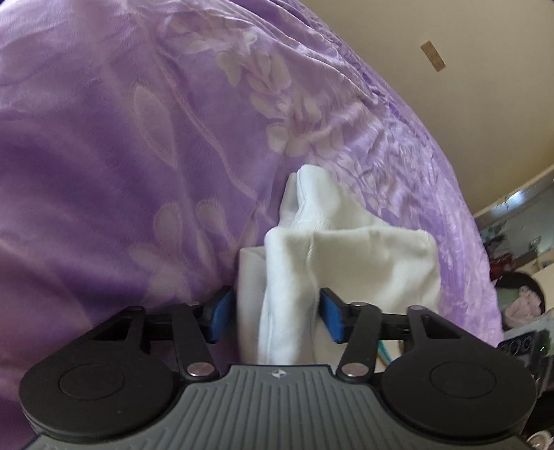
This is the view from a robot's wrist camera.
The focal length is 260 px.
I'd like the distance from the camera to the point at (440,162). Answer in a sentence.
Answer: The z-distance from the camera to the point at (440,162) is 90.3 cm.
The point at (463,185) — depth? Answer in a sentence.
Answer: Relative to the camera, the point at (463,185) sits at a depth of 221.5 cm.
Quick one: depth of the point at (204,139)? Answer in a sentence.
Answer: Relative to the camera, the point at (204,139) sits at a depth of 13.8 cm.
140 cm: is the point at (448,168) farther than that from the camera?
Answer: no
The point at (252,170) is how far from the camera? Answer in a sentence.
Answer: The point at (252,170) appears at a camera distance of 16.7 cm.
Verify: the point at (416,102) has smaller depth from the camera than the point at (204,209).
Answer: no
